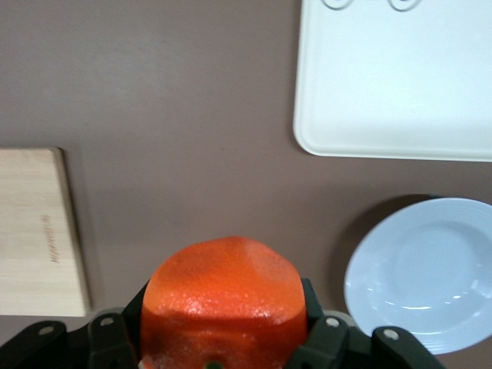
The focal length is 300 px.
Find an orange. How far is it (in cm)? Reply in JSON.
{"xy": [224, 307], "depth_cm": 11.1}
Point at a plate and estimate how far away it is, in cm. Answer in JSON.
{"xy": [419, 273], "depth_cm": 38.8}
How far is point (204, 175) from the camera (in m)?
0.370
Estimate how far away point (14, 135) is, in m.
0.364
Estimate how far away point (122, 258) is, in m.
0.406
